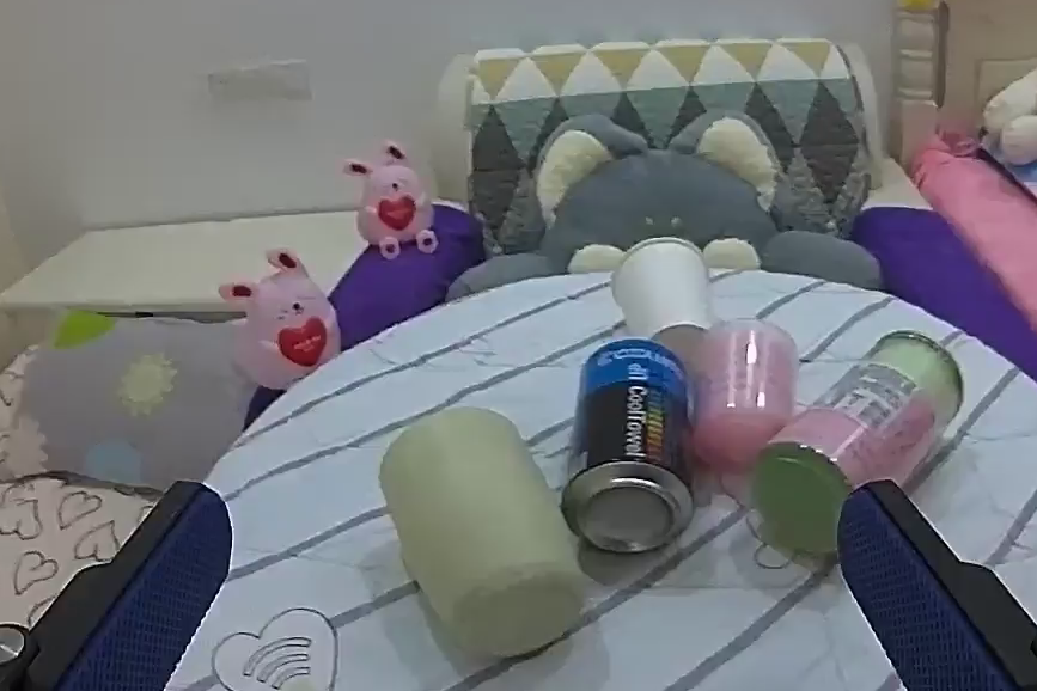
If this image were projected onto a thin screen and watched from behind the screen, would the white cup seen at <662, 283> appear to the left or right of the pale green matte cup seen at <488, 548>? left
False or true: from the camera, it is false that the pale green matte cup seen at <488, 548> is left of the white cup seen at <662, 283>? false
